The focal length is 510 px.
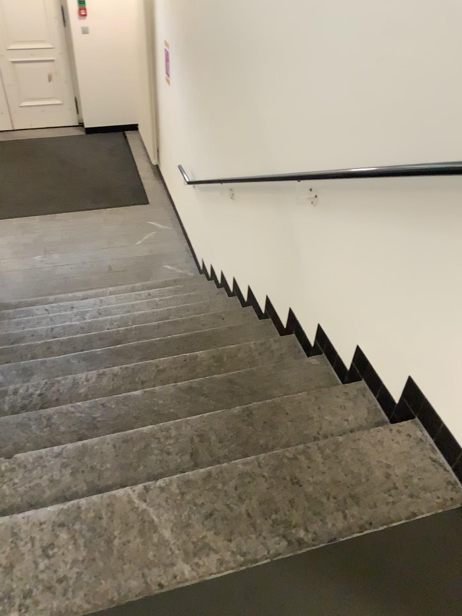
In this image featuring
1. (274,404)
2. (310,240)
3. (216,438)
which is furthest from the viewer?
(310,240)

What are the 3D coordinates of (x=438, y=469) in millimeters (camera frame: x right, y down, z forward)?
(618, 498, 1517)

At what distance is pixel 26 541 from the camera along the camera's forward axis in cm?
132

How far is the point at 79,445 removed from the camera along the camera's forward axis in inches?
68.8

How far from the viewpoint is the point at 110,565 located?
1277mm

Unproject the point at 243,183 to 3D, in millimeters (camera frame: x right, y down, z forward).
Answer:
(81, -737, 3174)

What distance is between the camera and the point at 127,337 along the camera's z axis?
2.95 m

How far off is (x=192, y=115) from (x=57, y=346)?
235cm

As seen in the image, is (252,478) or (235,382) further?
(235,382)

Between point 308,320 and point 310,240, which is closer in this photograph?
point 310,240

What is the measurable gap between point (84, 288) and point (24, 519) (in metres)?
3.12

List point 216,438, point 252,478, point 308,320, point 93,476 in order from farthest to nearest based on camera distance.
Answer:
point 308,320, point 216,438, point 93,476, point 252,478

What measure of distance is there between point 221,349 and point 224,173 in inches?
57.1

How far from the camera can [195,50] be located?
3943 mm

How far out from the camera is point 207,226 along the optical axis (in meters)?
4.26

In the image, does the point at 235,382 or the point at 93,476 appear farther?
the point at 235,382

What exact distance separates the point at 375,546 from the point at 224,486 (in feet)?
1.41

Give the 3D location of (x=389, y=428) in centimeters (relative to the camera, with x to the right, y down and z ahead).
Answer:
(51, 41, 164)

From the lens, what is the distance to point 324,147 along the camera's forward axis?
2037 mm

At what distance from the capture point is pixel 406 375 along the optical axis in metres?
1.71

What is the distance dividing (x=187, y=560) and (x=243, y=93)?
249 cm

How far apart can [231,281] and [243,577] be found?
262cm

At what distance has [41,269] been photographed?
4.73m
